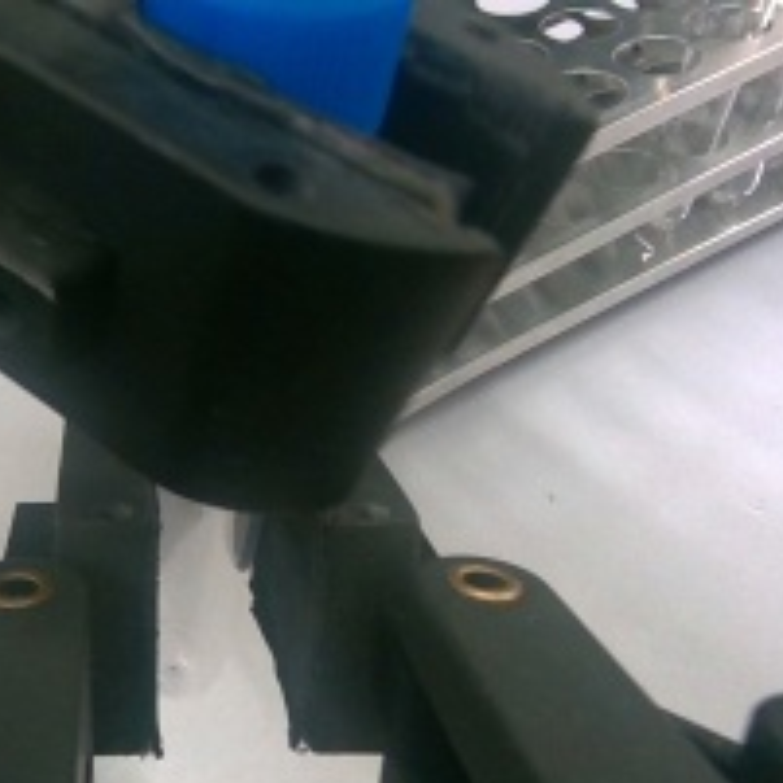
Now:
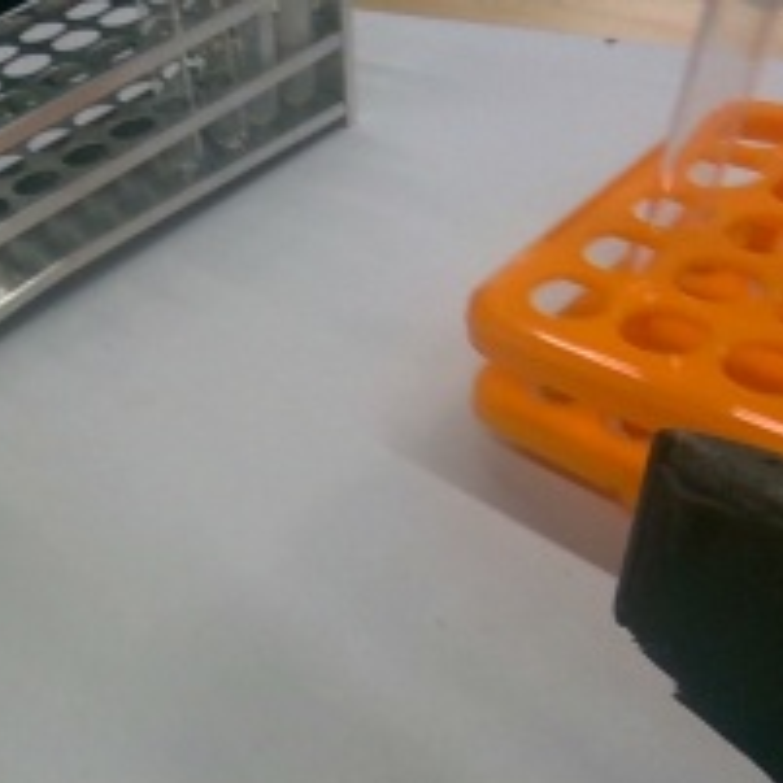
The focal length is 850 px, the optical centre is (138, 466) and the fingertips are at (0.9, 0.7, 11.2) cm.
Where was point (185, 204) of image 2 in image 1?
[654, 288]
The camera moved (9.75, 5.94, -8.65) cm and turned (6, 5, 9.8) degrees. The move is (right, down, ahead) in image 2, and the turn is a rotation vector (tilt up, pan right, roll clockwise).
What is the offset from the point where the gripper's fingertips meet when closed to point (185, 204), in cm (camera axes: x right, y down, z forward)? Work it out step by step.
In image 1: (654, 288)
Lens distortion: small
Without the rotation = (654, 288) rotated by (-6, -5, -9.8) degrees = (521, 312)
Disparity in x = 521 − 185 = 336 px
Pixels from centre = 521 − 138 = 383 px
Depth = (focal length × move right − pixels from centre × move ahead) ÷ disparity = (850 × 9.75 − 383 × (-8.65)) ÷ 336 = (8287.5 − (-3312.95)) ÷ 336 = 11600.45 ÷ 336 = 34.5 cm
Right of the camera = (x − centre x) × depth ÷ focal length = (185 − 138) × 34.5 ÷ 850 = 1.9 cm
Down from the camera = (y − centre y) × depth ÷ focal length = (204 − 466) × 34.5 ÷ 850 = -10.6 cm
Offset = (right, down, depth) − fingertips = (1.9, -10.6, 34.5) − (0.9, 0.7, 11.2) = (1.0, -11.3, 23.3) cm
Between the fingers? no
